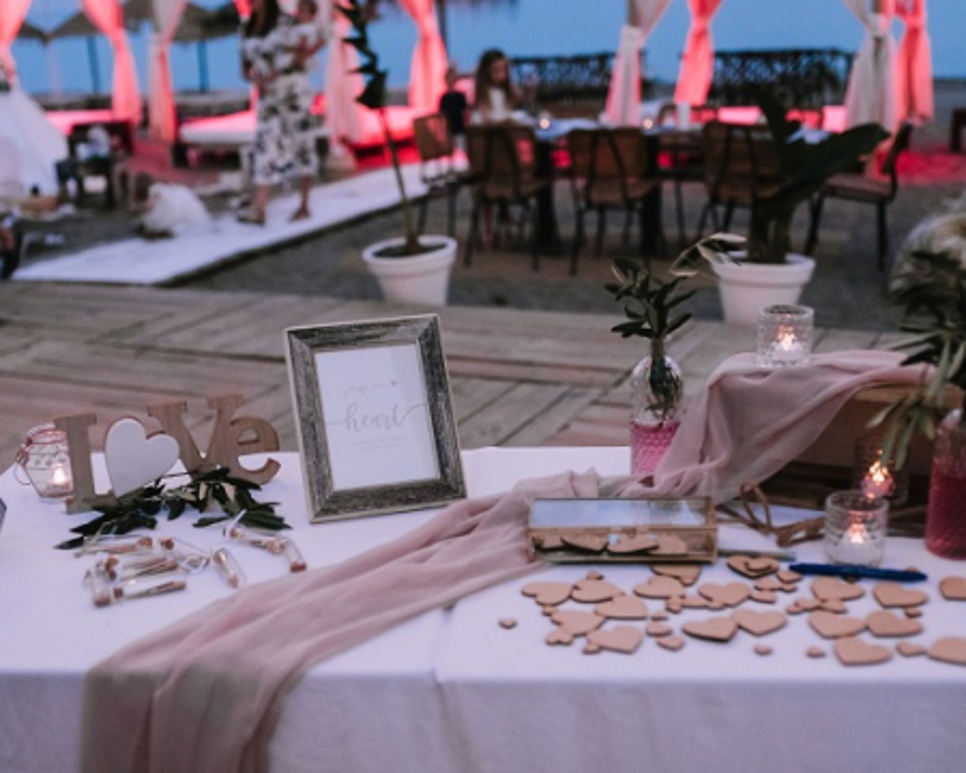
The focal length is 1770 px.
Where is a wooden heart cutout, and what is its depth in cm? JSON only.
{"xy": [136, 456], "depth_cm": 204.3}
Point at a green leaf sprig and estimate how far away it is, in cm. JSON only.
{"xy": [179, 503], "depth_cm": 203.1}
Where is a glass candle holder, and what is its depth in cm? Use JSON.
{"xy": [855, 529], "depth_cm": 183.9}
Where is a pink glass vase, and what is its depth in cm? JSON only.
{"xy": [653, 409], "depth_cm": 208.2}
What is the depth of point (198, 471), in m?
2.092
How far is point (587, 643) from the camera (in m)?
1.719
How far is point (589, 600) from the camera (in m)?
1.796
